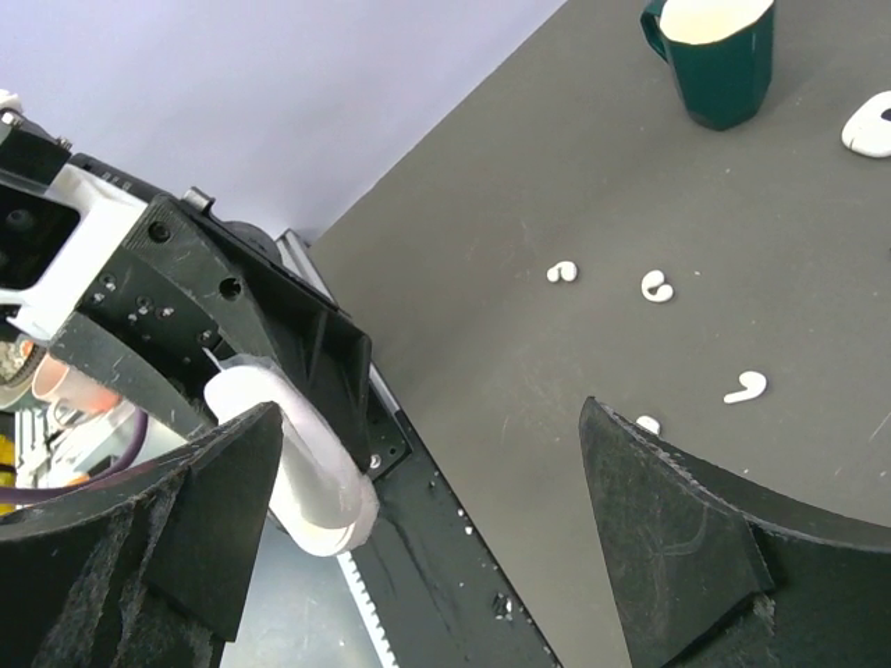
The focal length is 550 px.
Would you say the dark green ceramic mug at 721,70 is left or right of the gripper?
Right.
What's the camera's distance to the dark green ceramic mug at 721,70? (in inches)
~17.3 in.
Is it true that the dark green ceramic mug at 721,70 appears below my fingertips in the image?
No.
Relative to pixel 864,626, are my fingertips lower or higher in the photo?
Higher.
